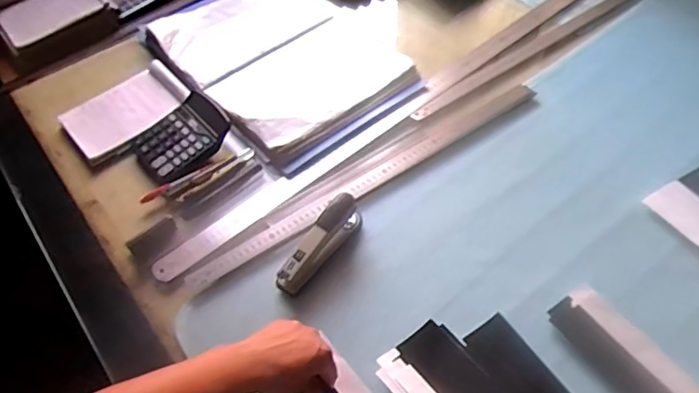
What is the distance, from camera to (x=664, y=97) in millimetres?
954

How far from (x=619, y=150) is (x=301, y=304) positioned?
56.2 cm

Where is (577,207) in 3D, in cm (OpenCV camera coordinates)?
(33.2, 1.7, 80.1)

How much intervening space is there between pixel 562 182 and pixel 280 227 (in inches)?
17.02

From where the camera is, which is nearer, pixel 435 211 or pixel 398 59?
pixel 435 211

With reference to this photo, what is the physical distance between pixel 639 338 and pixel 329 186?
45.2cm

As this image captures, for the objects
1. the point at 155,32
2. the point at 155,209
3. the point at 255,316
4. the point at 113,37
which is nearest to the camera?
the point at 255,316

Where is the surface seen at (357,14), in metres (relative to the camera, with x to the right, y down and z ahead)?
(0.018, -0.401, 1.203)

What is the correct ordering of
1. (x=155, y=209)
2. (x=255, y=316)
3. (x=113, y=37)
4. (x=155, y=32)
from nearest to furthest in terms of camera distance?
1. (x=255, y=316)
2. (x=155, y=209)
3. (x=155, y=32)
4. (x=113, y=37)

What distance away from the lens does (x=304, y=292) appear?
720mm

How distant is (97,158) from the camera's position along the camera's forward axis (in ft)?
2.98

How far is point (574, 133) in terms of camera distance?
89.9 centimetres

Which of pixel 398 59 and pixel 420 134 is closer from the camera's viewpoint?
pixel 420 134

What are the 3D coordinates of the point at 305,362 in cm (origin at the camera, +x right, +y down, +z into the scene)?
(-4.5, 16.9, 54.6)

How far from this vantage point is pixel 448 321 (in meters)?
0.68

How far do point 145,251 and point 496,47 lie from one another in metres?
0.73

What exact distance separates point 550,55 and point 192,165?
678mm

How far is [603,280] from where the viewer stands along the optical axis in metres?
0.72

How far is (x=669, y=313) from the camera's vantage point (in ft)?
2.22

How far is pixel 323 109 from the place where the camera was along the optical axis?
4.165 ft

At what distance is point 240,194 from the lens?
0.85 meters

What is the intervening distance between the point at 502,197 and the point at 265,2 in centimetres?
69.4
